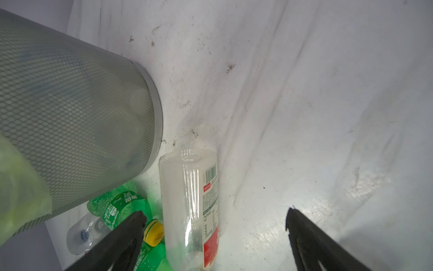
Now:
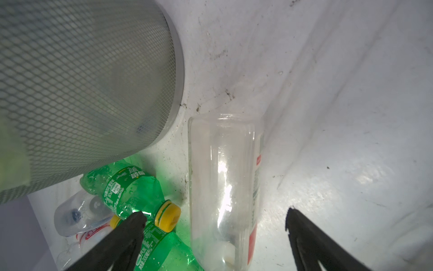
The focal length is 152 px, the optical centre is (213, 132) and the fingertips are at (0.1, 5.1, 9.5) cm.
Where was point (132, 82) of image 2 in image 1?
[120, 133]
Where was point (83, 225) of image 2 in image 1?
[89, 243]
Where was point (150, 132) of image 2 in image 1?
[138, 165]
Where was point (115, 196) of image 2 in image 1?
[112, 217]
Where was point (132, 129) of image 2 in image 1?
[123, 164]
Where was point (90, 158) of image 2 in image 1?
[93, 189]
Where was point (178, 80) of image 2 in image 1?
[157, 123]
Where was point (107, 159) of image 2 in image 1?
[108, 187]
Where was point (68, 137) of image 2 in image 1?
[75, 177]
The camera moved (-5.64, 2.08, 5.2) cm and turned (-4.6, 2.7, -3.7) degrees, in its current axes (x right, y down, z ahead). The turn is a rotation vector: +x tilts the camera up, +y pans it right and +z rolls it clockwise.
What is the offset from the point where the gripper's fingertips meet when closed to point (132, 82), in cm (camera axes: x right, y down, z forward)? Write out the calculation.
Match in image 1: (120, 133)
Lens distortion: small, but non-square pixels can throw off triangulation
Depth by eye ≈ 13.5 cm
Right of the camera ≈ -7.2 cm
Down from the camera ≈ -4.1 cm
Offset = (right, down, depth) - fingertips = (-7.2, -4.1, 13.5) - (0.1, 5.1, 9.5) = (-7.3, -9.2, 4.0) cm
Would closing now pinch that exact spot? no
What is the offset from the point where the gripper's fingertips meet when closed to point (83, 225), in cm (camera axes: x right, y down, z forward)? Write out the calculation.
Match in image 1: (89, 243)
Lens distortion: small
Corrected for the turn = (89, 243) rotated by (4.6, -2.7, 3.7) degrees = (77, 221)
Shift in x = 77 - 83 = -6 px, too small to triangulate
Depth by eye ≈ 24.1 cm
Right of the camera ≈ -20.8 cm
Down from the camera ≈ 13.9 cm
Offset = (right, down, depth) - fingertips = (-20.8, 13.9, 24.1) - (0.1, 5.1, 9.5) = (-20.9, 8.8, 14.6) cm
Would closing now pinch that exact spot? no
